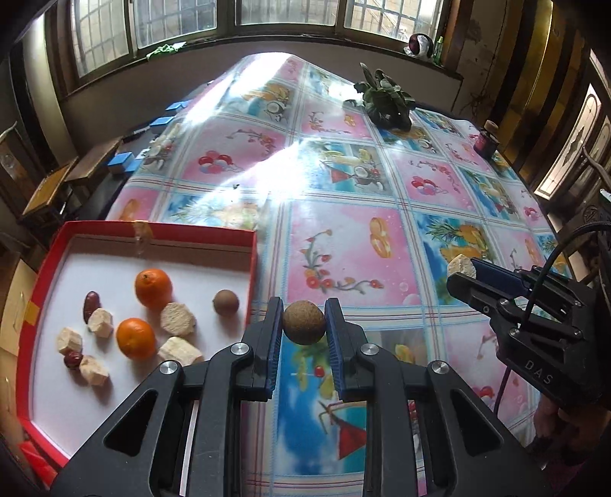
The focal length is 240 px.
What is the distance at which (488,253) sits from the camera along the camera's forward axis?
244mm

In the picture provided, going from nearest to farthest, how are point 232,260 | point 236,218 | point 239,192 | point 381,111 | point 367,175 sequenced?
point 232,260
point 236,218
point 239,192
point 367,175
point 381,111

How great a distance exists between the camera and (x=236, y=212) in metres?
0.25

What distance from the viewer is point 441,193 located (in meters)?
0.30

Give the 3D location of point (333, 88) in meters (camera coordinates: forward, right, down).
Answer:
(0.448, 0.071, -0.371)

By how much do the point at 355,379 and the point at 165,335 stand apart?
0.16 m

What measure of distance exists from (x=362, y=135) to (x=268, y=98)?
18.2cm

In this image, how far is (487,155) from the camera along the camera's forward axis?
0.40m

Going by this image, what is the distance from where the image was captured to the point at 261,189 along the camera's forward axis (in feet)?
0.90

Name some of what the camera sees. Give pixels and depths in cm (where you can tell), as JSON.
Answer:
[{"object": "fruit-patterned plastic cloth", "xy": [344, 245], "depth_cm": 23.5}, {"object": "small round brown fruit", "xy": [304, 322], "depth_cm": 10.7}, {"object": "red tray", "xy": [251, 263]}]

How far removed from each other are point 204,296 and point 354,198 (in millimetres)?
199

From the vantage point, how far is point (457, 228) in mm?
264

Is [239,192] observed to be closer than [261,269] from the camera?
No

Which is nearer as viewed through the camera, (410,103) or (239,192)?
(239,192)

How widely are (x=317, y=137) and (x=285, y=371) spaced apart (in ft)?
1.11

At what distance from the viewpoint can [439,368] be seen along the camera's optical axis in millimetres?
64

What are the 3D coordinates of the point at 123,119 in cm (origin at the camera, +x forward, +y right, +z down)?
(103.3, -118.4, -86.0)

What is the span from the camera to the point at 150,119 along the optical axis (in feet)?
3.29
